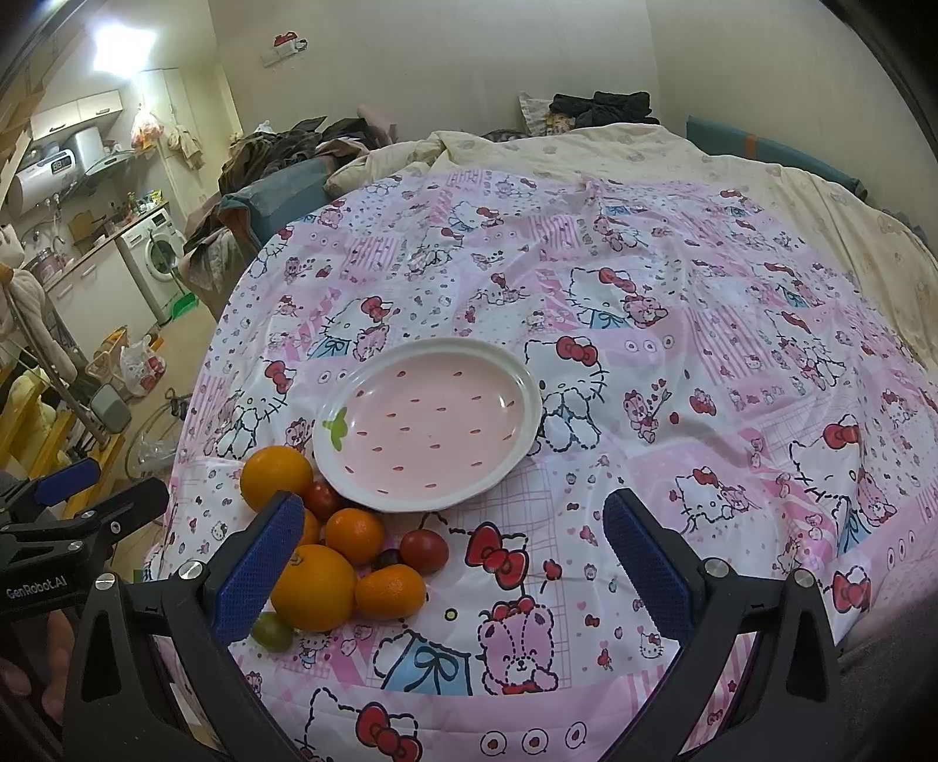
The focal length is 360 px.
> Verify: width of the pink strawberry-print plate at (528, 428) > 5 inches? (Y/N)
Y
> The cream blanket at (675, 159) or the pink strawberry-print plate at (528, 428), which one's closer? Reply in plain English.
Looking at the pink strawberry-print plate at (528, 428) and the cream blanket at (675, 159), the camera sits closer to the pink strawberry-print plate.
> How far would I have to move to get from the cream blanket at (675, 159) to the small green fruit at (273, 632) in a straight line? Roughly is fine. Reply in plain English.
The cream blanket at (675, 159) and the small green fruit at (273, 632) are 54 inches apart.
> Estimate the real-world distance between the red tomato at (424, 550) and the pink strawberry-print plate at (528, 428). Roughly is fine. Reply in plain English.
The real-world distance between the red tomato at (424, 550) and the pink strawberry-print plate at (528, 428) is approximately 5 inches.
